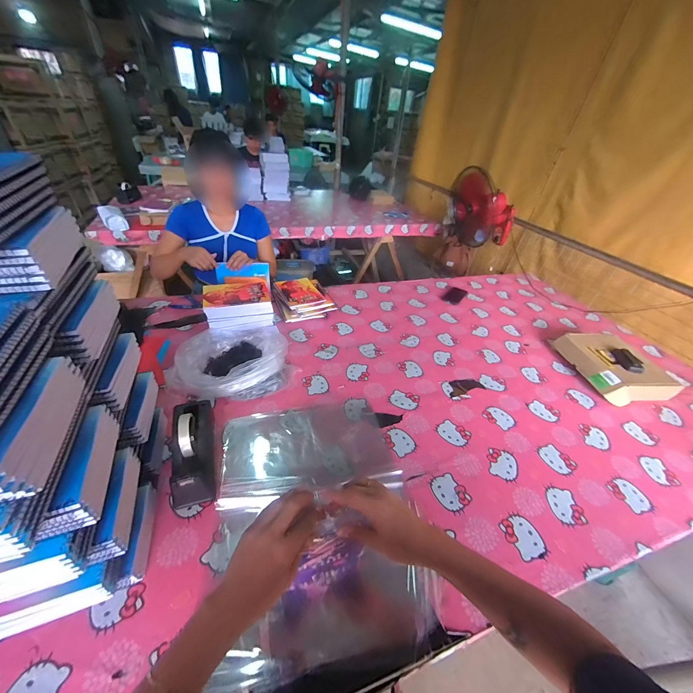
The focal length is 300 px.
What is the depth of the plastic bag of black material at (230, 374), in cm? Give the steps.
Edge pixels: (164, 372), (287, 366)
Real size across the line of sight ≈ 35.4 cm
Size in pixels = √((287 − 164)² + (372 − 366)²) = 123 px
Distance = focal length × real size ÷ size in pixels = 300 × 35.4 ÷ 123 = 86.3 cm
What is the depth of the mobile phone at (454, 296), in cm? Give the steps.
Edge pixels: (441, 295), (467, 295)
Real size across the line of sight ≈ 12.0 cm
Size in pixels = 467 − 441 = 26 px
Distance = focal length × real size ÷ size in pixels = 300 × 12.0 ÷ 26 = 138.5 cm
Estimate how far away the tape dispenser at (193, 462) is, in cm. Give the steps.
Edge pixels: (193, 400), (193, 506)
Real size across the line of sight ≈ 22.3 cm
Size in pixels = 506 − 400 = 106 px
Distance = focal length × real size ÷ size in pixels = 300 × 22.3 ÷ 106 = 63.1 cm
